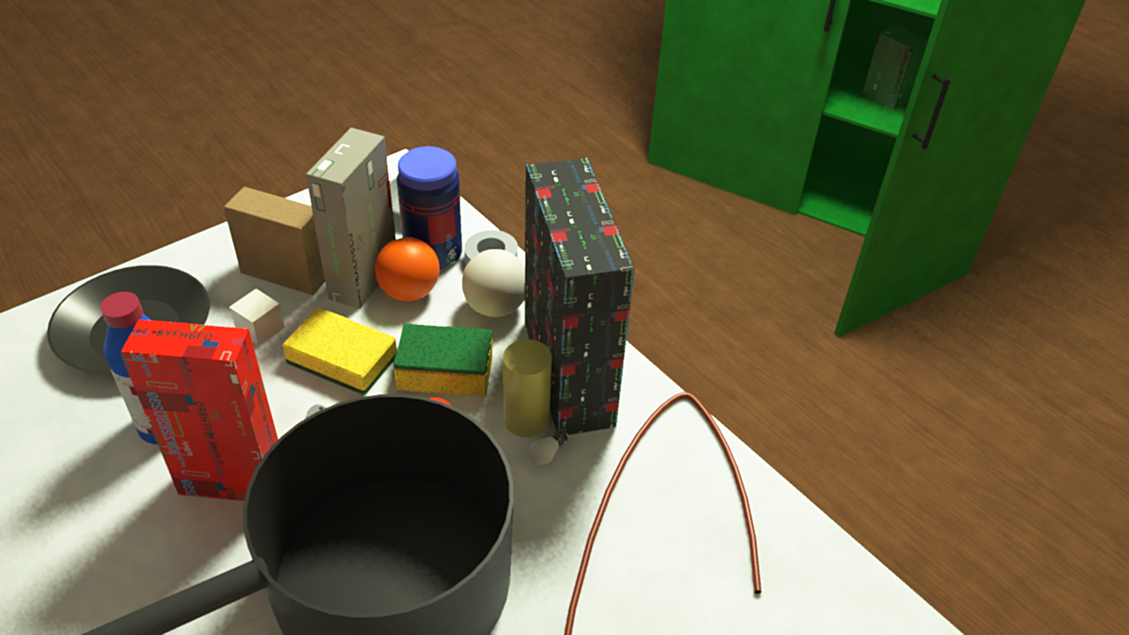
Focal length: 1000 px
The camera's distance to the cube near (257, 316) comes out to 99 cm.
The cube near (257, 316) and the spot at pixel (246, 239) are 10 cm apart.
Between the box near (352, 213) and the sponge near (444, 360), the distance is 17 cm.
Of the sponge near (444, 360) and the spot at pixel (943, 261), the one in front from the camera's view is the sponge near (444, 360).
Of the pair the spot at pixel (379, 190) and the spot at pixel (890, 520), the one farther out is the spot at pixel (890, 520).
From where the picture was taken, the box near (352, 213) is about 97 cm away.
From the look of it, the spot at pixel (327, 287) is 104 cm from the camera.
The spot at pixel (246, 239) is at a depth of 104 cm.
